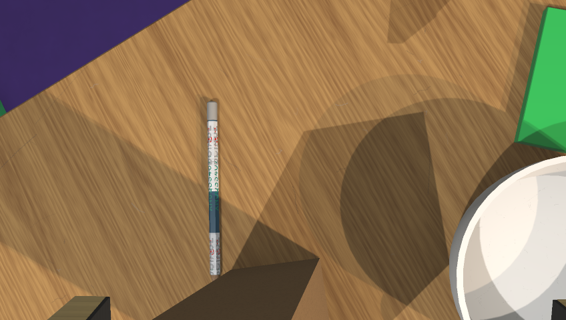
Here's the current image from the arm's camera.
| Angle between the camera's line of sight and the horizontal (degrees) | 81 |
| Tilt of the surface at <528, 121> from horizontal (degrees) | 0 |
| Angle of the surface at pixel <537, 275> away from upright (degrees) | 90 |
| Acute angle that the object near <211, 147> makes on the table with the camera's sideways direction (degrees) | 88 |
